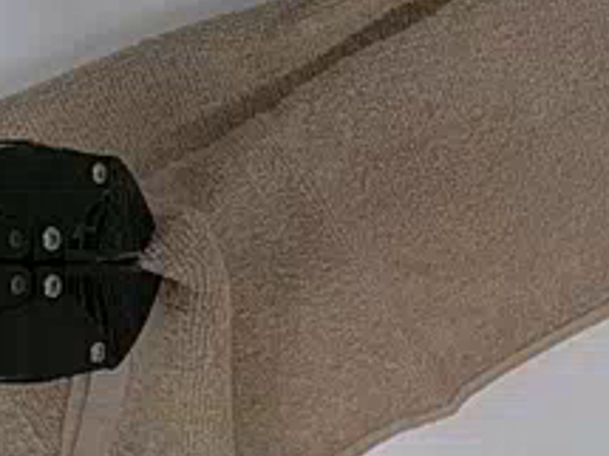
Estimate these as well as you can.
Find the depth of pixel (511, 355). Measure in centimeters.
Estimated at 30.0 centimetres.
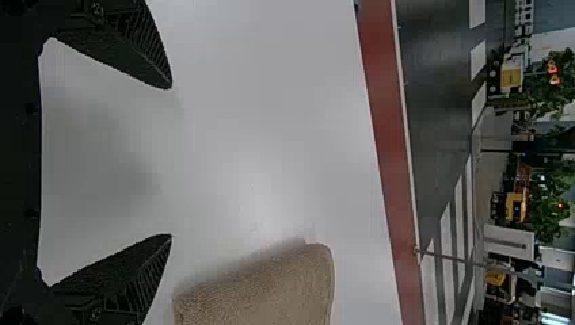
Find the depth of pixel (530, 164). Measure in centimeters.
Estimated at 950.5 centimetres.
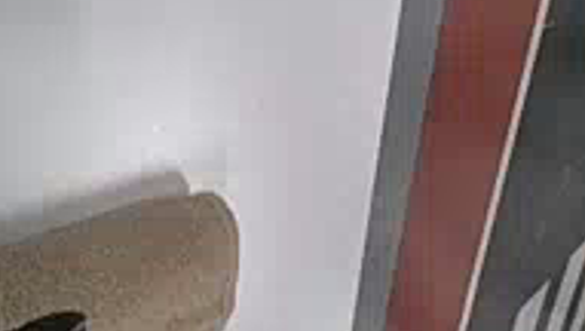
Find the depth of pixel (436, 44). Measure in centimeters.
Estimated at 223.1 centimetres.
